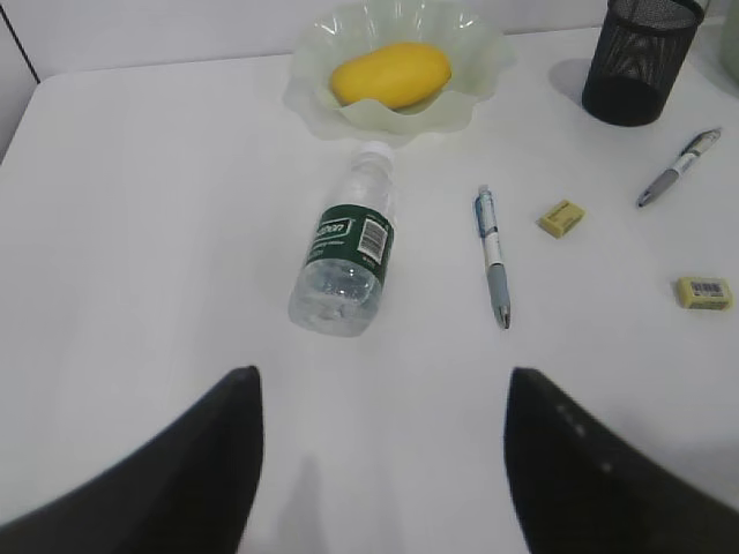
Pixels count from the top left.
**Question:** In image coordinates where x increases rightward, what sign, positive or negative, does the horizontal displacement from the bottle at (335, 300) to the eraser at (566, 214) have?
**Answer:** positive

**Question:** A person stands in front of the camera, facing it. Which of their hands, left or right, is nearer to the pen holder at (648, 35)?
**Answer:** left

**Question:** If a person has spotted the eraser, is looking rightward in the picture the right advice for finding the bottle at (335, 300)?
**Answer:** no

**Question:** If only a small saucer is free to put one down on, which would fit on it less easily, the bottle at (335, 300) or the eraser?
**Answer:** the bottle

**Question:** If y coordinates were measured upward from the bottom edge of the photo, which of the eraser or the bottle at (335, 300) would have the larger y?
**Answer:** the eraser

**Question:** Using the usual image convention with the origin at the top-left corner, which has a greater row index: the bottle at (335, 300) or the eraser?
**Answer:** the bottle

